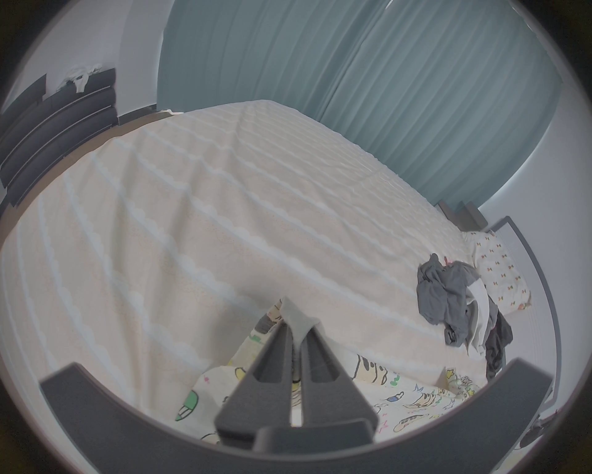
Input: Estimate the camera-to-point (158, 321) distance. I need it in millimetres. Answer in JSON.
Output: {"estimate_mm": 115}
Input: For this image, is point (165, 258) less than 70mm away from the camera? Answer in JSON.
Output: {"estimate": false}
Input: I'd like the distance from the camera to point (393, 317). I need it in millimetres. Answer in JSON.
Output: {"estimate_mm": 233}
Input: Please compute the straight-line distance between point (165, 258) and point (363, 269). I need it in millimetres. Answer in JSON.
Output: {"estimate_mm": 295}
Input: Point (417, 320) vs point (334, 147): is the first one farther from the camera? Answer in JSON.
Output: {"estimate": false}
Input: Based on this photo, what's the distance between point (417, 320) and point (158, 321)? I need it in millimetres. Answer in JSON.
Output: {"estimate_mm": 410}
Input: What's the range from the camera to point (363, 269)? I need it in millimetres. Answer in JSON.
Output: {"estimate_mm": 268}
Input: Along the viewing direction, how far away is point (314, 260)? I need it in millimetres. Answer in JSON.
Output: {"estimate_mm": 238}
